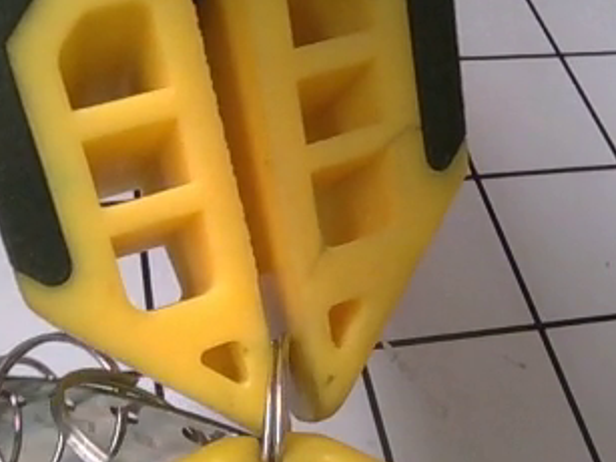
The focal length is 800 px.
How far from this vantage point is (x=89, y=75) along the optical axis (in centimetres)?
9.1

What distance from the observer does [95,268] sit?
85 mm

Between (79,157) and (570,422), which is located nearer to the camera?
(79,157)

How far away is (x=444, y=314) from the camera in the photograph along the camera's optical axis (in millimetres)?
421

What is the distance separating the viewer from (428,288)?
429 millimetres

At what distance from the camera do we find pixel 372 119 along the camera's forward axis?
9.7 centimetres

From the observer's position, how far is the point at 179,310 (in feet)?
0.295

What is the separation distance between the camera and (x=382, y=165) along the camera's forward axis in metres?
0.098

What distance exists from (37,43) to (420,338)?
1.148 feet

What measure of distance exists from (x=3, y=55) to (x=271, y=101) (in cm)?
2.9

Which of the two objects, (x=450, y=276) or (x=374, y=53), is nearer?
(x=374, y=53)

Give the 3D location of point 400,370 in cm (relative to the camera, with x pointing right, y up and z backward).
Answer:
(4.5, -6.8, -39.8)

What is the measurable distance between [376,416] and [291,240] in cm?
30.2

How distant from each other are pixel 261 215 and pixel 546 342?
0.355 metres

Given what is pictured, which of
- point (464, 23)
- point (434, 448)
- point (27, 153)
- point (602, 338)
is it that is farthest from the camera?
point (464, 23)

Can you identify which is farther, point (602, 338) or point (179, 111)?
point (602, 338)

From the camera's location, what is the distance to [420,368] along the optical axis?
0.400 meters

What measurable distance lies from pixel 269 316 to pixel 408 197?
0.074 ft

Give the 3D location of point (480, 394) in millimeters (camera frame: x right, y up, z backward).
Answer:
(84, -79, -398)

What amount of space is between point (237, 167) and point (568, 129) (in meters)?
0.455

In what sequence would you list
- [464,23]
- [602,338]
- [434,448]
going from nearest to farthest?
[434,448] < [602,338] < [464,23]

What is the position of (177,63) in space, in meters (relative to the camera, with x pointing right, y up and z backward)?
(-0.014, 0.018, -0.084)

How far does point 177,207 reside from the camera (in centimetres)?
8.8
